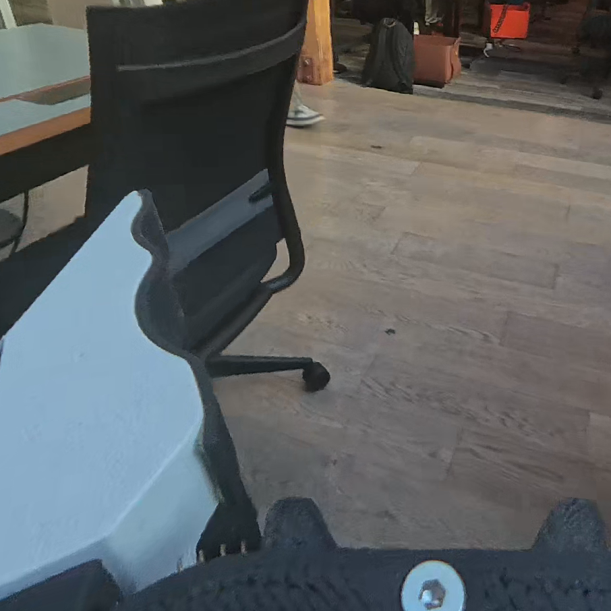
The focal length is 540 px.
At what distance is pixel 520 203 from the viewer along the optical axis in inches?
87.09

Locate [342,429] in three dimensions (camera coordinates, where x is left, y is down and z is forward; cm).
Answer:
(-11.2, 29.2, 142.6)

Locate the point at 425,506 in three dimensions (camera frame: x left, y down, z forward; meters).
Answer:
(-0.277, 0.425, 1.237)

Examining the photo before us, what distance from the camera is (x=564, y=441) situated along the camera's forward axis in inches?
51.16

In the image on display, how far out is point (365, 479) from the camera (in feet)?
4.301

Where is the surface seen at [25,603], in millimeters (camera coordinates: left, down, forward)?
(26, 28, 67)

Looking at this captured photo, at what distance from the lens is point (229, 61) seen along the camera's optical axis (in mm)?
748

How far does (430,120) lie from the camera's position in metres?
3.052

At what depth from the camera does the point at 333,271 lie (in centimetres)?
194.4

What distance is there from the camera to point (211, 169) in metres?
0.973

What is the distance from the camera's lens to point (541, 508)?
1.192 m

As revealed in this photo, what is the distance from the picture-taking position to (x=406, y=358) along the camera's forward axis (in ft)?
5.178
